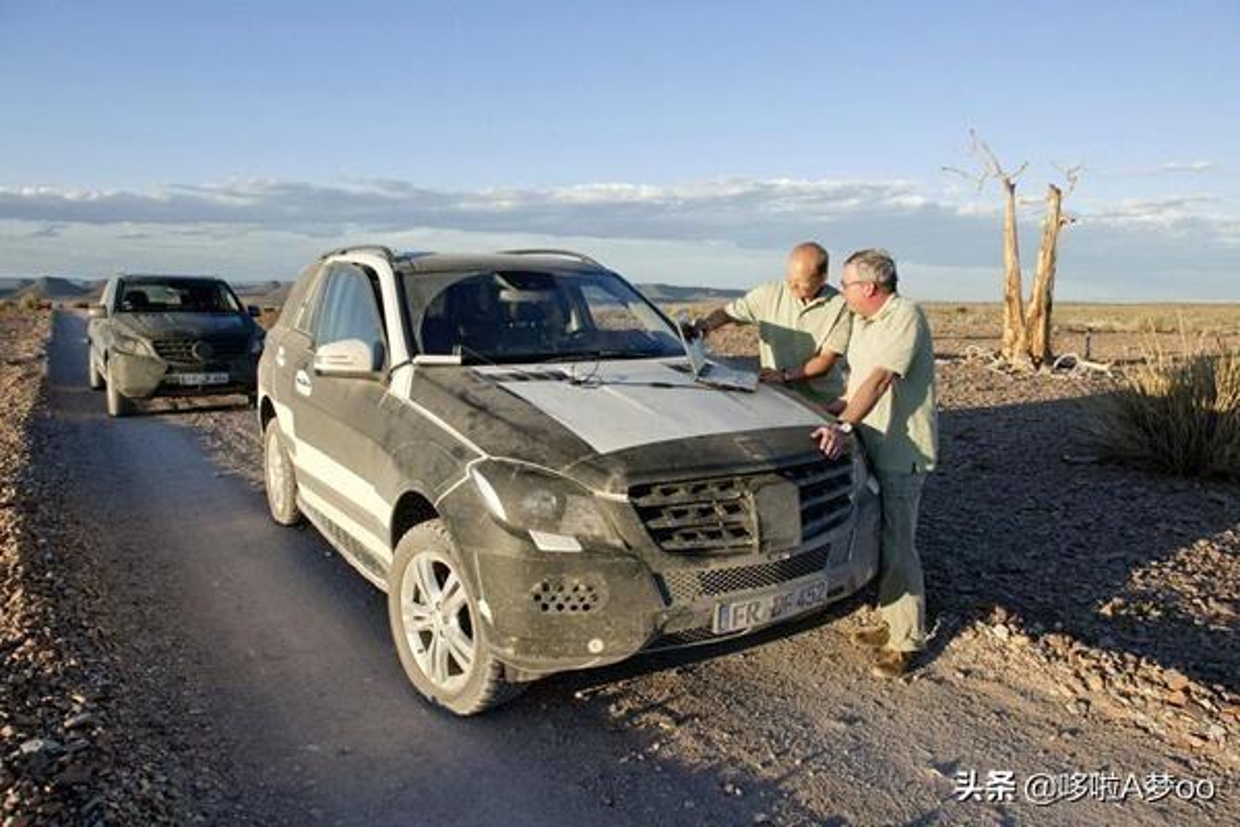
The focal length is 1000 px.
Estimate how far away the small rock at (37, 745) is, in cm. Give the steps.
Opposite edges: (19, 748), (60, 744)
True span ≈ 15.5 cm
Apparent span = √((60 - 19)² + (748 - 744)²) = 41 px
Depth = focal length × true span / apparent span = 1000 × 15.5 / 41 = 378.0 cm
